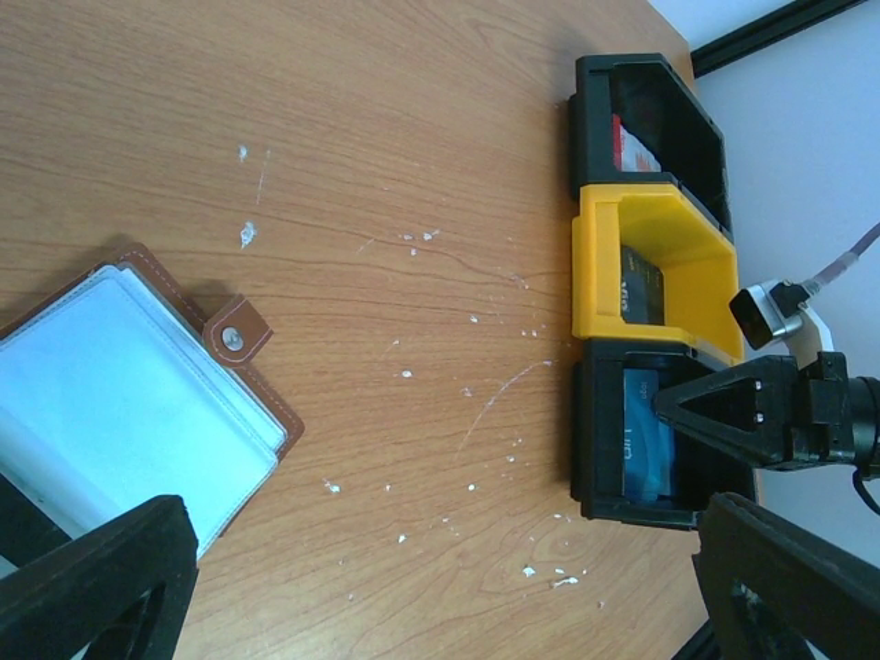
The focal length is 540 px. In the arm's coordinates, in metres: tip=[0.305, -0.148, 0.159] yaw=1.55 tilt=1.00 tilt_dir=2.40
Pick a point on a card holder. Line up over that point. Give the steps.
Card holder: pixel (132, 404)
Going straight down, the gripper lands at: (154, 497)
Offset right in the picture ~ -0.015 m
Offset up in the picture ~ 0.032 m
Picture right, in the arm's axes = (cos(yaw), sin(yaw)) = (cos(1.55), sin(1.55)) = (0.021, 1.000)
Picture up, in the arm's axes = (-sin(yaw), cos(yaw)) = (-1.000, 0.021)
Move = offset right * picture right + offset up * picture up = -0.015 * (0.021, 1.000) + 0.032 * (-1.000, 0.021) = (-0.032, -0.014) m
Target = tip + move = (0.305, -0.148) + (-0.032, -0.014) = (0.273, -0.162) m
Distance to move = sqrt((-0.032)**2 + (-0.014)**2) = 0.035 m
Lined up already (within 0.02 m)? 0.035 >= 0.02, so no
